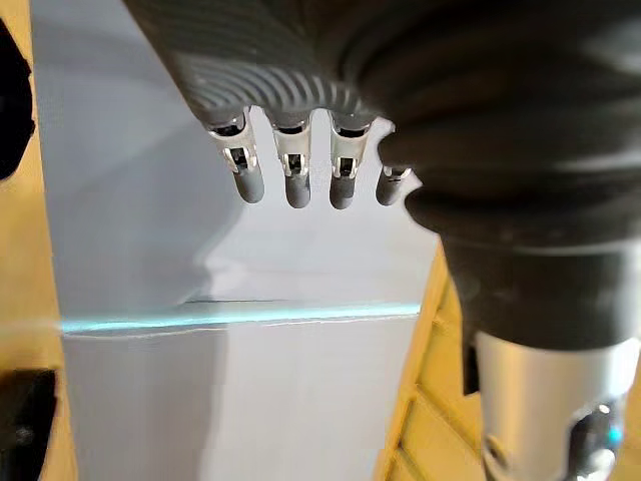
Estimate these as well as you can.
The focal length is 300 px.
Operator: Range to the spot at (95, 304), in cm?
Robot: 66.3 cm
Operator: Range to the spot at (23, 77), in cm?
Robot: 25.4 cm
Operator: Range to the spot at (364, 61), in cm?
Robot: 6.2 cm
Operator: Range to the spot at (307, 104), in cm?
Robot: 9.8 cm
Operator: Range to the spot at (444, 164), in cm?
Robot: 5.4 cm
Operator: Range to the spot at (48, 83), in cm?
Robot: 52.6 cm
